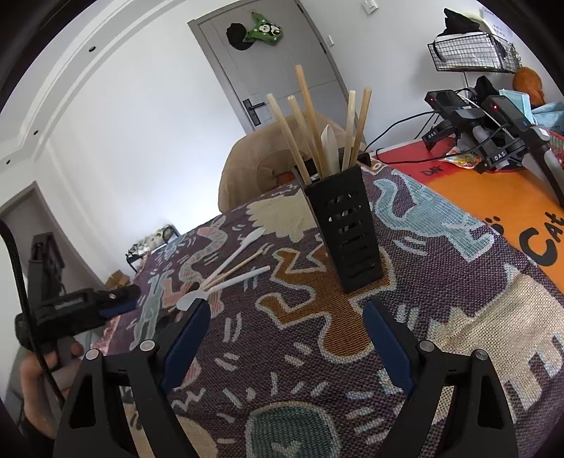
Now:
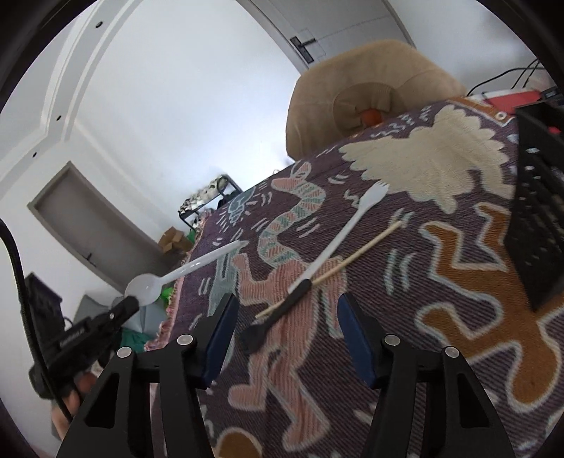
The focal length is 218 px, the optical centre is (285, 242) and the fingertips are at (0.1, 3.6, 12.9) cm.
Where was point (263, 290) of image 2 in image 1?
[176, 297]
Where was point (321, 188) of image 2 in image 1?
[226, 234]
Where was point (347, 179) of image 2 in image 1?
[243, 227]
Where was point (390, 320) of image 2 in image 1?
[241, 305]
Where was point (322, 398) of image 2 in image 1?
[199, 353]
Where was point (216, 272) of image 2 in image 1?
[150, 291]
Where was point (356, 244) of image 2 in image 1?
[233, 265]
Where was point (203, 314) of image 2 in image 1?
[137, 318]
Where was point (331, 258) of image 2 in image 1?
[218, 275]
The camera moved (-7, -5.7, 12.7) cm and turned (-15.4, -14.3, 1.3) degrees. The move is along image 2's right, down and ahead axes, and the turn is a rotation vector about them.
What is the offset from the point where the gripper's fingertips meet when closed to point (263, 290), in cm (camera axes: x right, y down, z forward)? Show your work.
In image 1: (176, 297)
Lens distortion: too large to triangulate
Estimated depth: about 26.0 cm
Right of the camera = (x - centre x) * depth / focal length = (263 - 285) * 26.0 / 218 = -2.6 cm
Down from the camera = (y - centre y) * depth / focal length = (290 - 242) * 26.0 / 218 = 5.7 cm
From the fingertips = (right, down, depth) - fingertips = (-2.6, 5.7, 26.0) - (0.1, 3.6, 12.9) = (-2.7, 2.1, 13.1) cm
If I closed now, would that point be between the fingertips? no
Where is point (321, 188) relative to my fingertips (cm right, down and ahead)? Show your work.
In image 1: (226, 234)
Lens distortion: too large to triangulate
Estimated depth: about 32.8 cm
Right of the camera: about 5.5 cm
Down from the camera: about -8.4 cm
From the fingertips = (right, down, depth) - fingertips = (5.5, -8.4, 32.8) - (0.1, 3.6, 12.9) = (5.4, -12.0, 19.9) cm
If I closed now, would that point be between the fingertips? no
